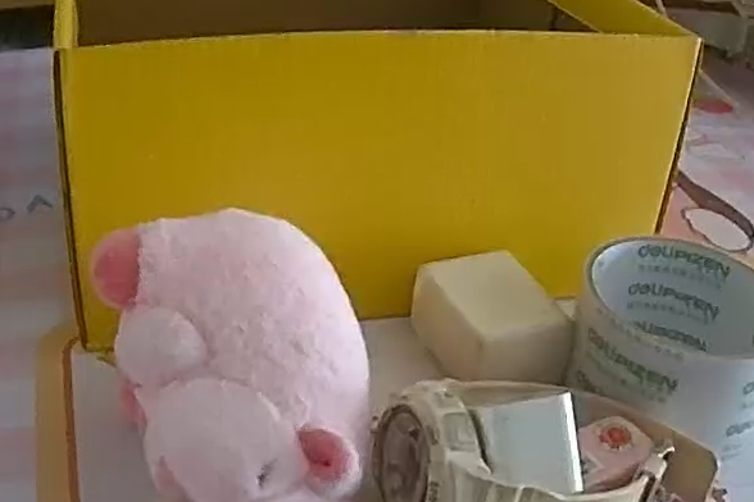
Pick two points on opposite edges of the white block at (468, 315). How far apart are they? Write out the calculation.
Physical size ≈ 5.9 cm
Opposite edges: (412, 313), (571, 319)
Size in the image = √((571 − 412)² + (319 − 313)²) = 159 px
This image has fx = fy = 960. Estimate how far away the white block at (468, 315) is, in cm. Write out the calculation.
Depth = focal length × physical size / size in the image = 960 × 5.9 / 159 = 35.6 cm
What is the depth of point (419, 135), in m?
0.325
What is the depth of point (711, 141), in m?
0.556
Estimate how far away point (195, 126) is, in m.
0.301
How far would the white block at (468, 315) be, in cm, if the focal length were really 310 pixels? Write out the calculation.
Depth = focal length × physical size / size in the image = 310 × 5.9 / 159 = 11.5 cm
